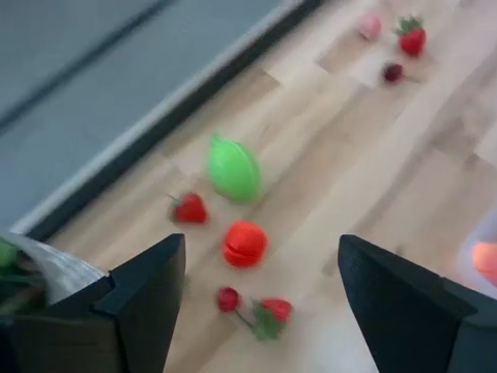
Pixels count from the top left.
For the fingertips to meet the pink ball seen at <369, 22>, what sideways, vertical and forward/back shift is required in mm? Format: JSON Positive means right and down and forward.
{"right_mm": 167, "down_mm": -113, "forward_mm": 389}
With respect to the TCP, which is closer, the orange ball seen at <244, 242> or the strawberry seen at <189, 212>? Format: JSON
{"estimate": "orange ball"}
